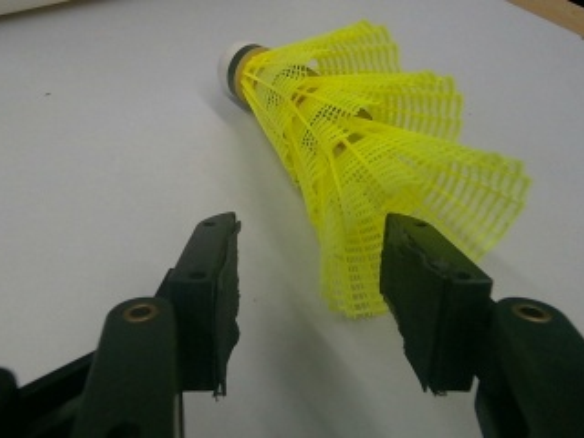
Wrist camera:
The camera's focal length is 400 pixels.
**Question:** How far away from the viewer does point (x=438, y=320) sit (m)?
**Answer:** Its depth is about 0.072 meters.

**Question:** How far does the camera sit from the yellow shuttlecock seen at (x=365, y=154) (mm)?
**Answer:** Somewhere near 117 millimeters.

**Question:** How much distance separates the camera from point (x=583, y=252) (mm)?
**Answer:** Maybe 161 millimeters.

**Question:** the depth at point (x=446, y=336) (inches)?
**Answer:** 2.9 inches.

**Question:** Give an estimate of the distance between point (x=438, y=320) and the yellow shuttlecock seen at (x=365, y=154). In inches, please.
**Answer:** I get 2.3 inches.

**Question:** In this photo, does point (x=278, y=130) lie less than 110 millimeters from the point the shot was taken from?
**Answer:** no

